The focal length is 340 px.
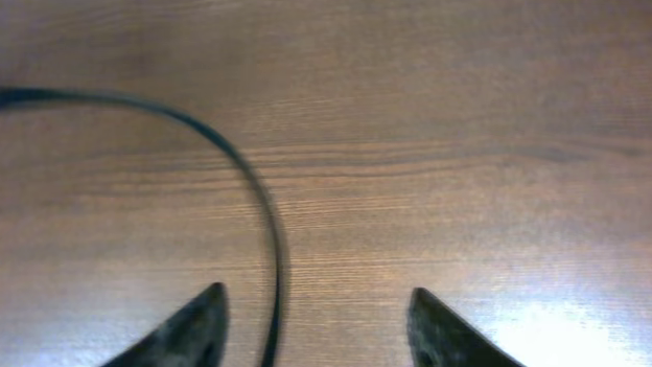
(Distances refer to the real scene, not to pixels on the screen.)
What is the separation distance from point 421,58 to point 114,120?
0.291m

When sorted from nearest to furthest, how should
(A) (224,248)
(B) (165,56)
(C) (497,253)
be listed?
(C) (497,253) < (A) (224,248) < (B) (165,56)

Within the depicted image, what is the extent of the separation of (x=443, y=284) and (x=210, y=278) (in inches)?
7.75

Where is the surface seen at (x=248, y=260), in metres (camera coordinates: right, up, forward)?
(-0.068, -0.067, 0.293)

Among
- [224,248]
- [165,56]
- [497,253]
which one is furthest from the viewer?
[165,56]

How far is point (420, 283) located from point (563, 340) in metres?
0.112

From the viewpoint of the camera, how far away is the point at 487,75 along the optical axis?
11.07 inches

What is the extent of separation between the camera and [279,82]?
0.996 ft

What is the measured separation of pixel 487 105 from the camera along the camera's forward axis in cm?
27.9

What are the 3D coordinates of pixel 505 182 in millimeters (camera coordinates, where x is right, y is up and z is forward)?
(143, 1, 272)

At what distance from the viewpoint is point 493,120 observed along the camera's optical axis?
0.910 feet

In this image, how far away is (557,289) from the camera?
0.261m

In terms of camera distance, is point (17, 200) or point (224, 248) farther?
point (17, 200)

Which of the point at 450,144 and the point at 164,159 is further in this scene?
the point at 164,159

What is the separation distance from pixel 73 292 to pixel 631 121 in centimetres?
49.9

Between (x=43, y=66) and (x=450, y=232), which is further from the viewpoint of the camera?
(x=43, y=66)

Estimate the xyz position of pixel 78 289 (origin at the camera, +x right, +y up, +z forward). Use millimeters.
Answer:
(-231, -99, 311)

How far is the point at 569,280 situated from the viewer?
0.260m

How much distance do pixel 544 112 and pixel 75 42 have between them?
0.441 metres

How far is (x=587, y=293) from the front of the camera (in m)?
0.258

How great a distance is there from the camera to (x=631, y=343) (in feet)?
0.825

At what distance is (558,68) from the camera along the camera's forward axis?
10.81 inches
